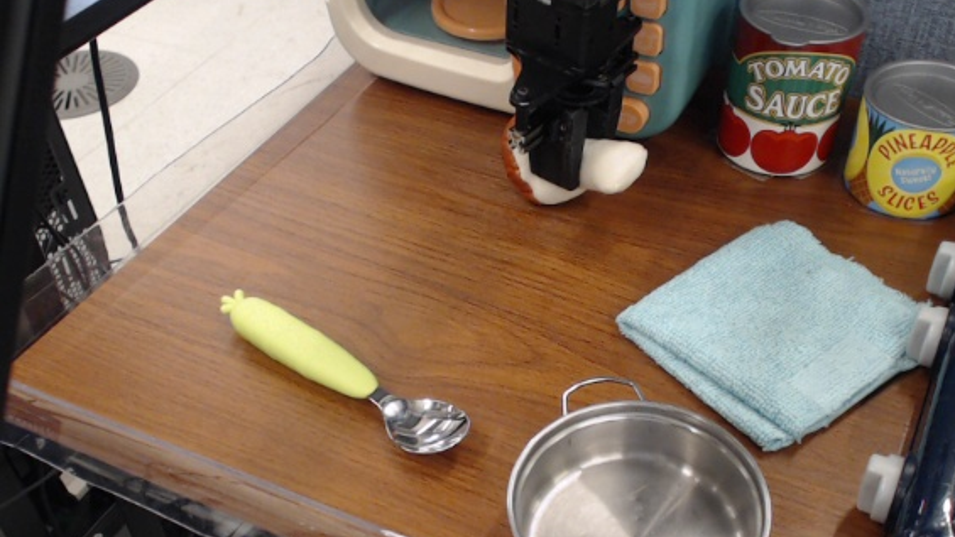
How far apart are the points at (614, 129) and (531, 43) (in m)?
0.070
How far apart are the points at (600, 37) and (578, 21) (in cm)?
1.9
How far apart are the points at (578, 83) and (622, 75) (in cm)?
4.2
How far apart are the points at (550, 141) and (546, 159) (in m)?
0.023
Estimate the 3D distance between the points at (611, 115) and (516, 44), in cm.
6.3
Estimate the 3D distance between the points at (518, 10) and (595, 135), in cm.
8.4
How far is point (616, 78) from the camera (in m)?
0.518
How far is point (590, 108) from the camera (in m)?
0.534
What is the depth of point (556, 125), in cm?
49.7
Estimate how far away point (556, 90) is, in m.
0.482
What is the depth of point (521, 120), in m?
0.481
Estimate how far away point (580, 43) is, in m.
0.477
